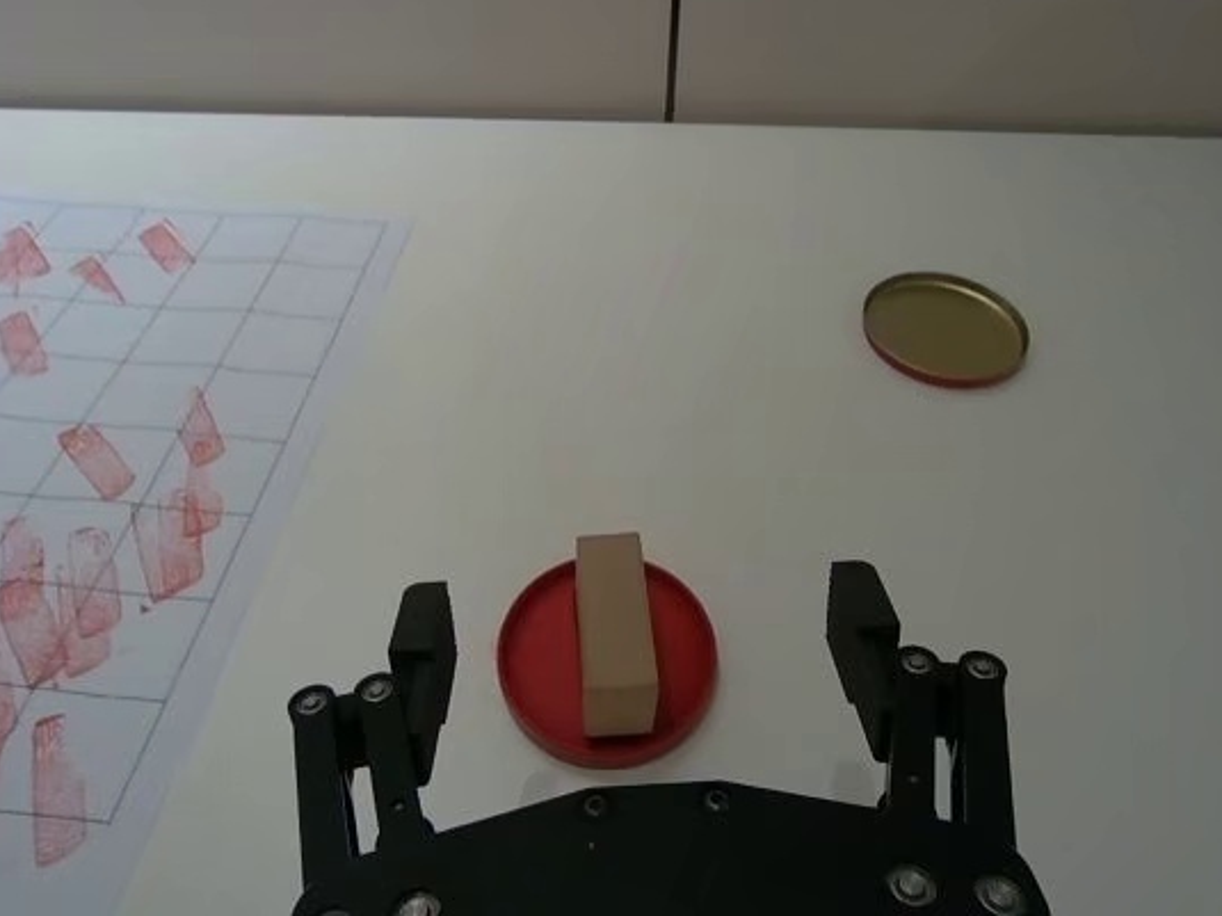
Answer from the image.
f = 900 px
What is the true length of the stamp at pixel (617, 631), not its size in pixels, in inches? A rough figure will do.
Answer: 2 inches
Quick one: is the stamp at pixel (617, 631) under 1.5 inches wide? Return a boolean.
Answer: true
